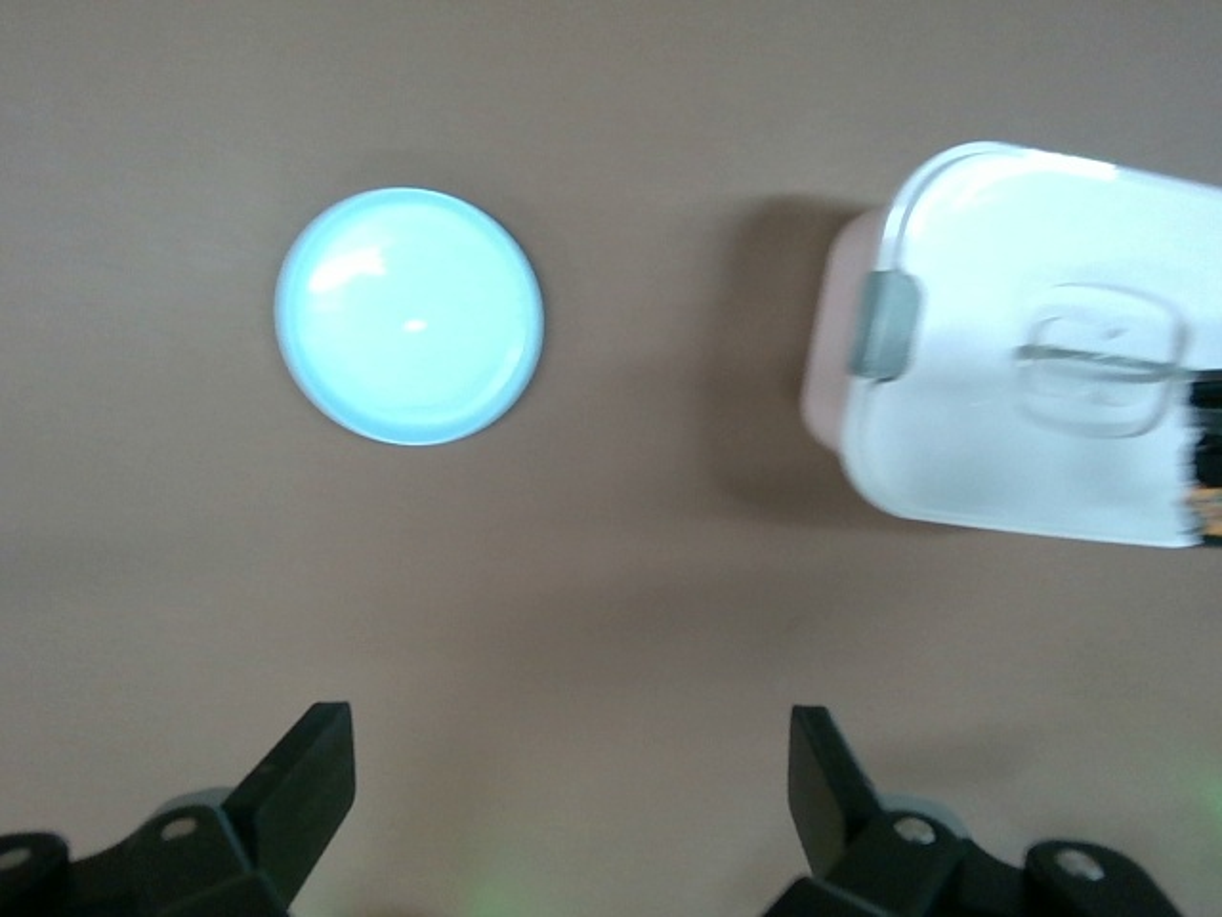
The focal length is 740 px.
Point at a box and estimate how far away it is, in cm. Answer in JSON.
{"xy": [995, 384], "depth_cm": 47.5}
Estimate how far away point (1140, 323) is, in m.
0.482
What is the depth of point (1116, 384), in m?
0.489
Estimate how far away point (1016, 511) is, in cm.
50.0
